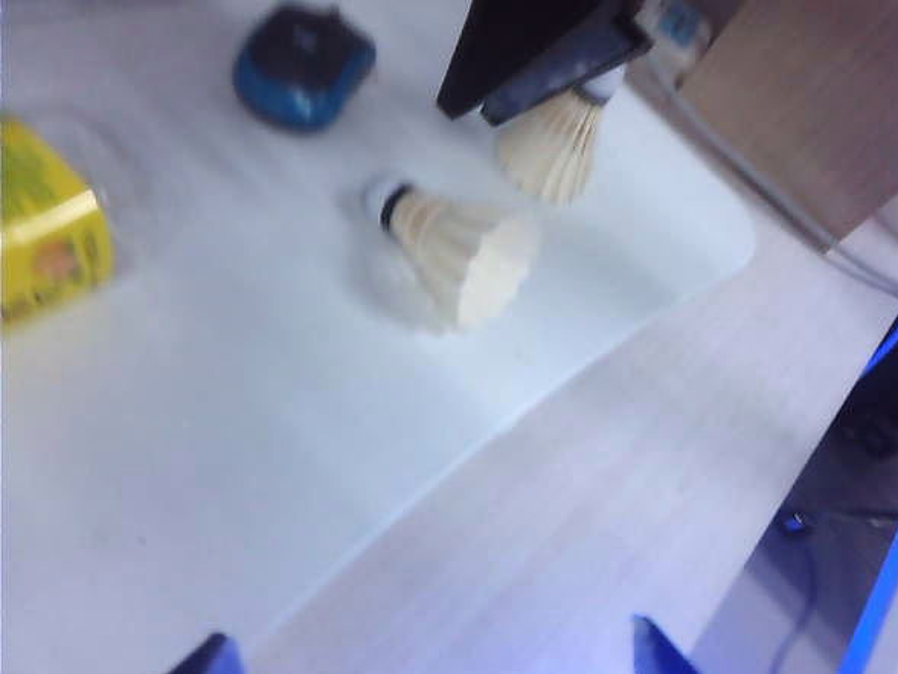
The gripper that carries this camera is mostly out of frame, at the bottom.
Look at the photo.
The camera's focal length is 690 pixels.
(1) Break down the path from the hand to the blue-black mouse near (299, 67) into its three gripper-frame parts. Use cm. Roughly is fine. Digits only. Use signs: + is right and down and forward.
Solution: -9, -4, 31
